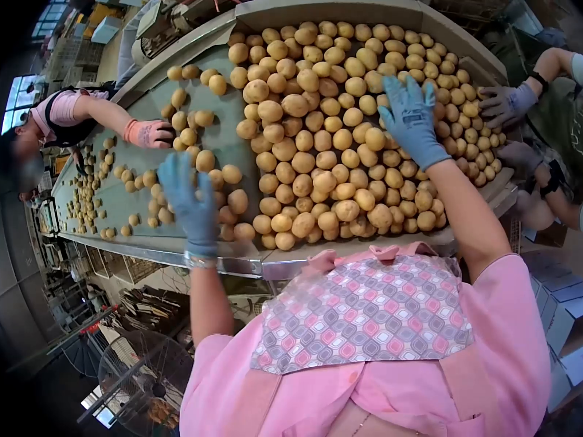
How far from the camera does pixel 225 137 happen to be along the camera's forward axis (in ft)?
1.470

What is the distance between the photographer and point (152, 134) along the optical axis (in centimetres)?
44.6

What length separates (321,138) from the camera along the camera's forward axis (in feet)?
1.400

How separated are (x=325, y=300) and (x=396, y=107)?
1.171 ft

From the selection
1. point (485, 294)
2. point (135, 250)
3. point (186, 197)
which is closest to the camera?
point (485, 294)

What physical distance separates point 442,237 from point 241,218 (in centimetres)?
45.2

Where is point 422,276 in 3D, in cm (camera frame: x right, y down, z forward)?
(15.7, 7.1, 23.1)

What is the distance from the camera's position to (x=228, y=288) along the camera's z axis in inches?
39.74

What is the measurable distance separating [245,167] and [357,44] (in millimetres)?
375

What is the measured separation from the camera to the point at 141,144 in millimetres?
462

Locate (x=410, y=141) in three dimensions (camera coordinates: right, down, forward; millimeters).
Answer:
(209, -140, 343)

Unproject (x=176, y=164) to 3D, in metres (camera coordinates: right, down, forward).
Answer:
(-0.216, -0.100, 0.368)

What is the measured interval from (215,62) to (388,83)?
388 mm

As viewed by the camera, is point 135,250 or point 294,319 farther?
point 135,250

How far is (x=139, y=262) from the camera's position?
1.185 metres

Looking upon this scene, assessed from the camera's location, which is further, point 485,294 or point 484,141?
point 484,141

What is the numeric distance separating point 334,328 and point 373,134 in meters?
0.347

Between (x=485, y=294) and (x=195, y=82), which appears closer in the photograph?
(x=485, y=294)

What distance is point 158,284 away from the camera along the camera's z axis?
88.52 inches

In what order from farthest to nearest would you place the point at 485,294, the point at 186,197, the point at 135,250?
the point at 135,250 > the point at 186,197 > the point at 485,294

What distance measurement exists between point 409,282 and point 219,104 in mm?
488

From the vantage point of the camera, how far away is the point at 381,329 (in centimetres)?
19.1

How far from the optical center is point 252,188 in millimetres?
476
